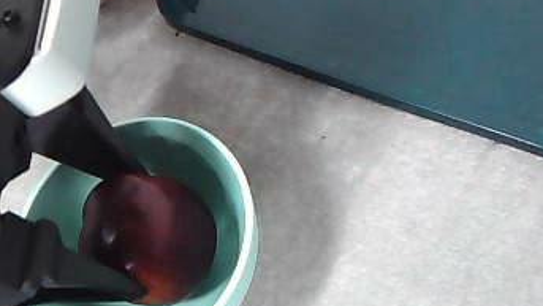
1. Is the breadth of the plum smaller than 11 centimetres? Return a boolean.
True
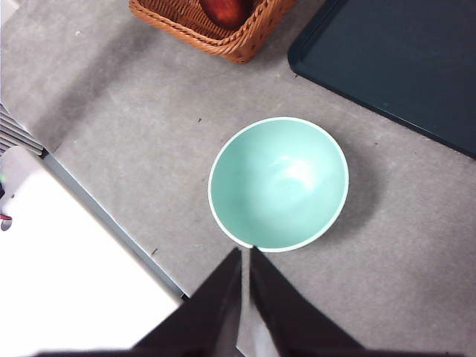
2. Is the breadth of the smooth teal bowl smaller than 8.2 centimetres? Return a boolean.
False
